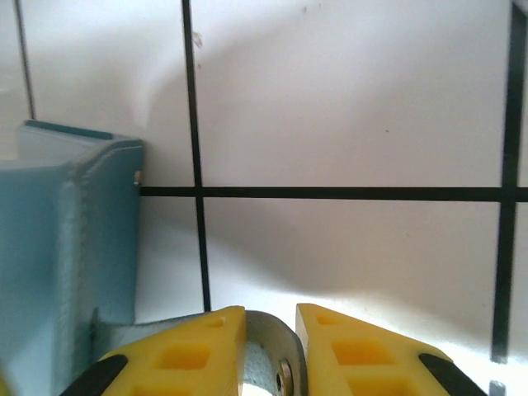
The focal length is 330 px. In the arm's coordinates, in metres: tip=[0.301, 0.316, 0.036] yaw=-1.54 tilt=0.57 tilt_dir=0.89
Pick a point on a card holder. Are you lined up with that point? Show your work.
Card holder: at (67, 248)
Going straight down, the gripper lands at: (300, 292)
Gap right in the picture ≈ -0.065 m
Gap up in the picture ≈ 0.019 m
Picture right, in the arm's axes = (cos(yaw), sin(yaw)) = (cos(-1.54), sin(-1.54)) = (0.031, -1.000)
Picture up, in the arm's axes = (-sin(yaw), cos(yaw)) = (1.000, 0.031)
Move = gap right × picture right + gap up × picture up = -0.065 × (0.031, -1.000) + 0.019 × (1.000, 0.031) = (0.017, 0.066) m
Goal = tip + move = (0.301, 0.316) + (0.017, 0.066) = (0.318, 0.382) m
Distance to move = √(0.017² + 0.066²) = 0.068 m
Lined up (within 0.02 m)? 0.068 ≥ 0.02, so no
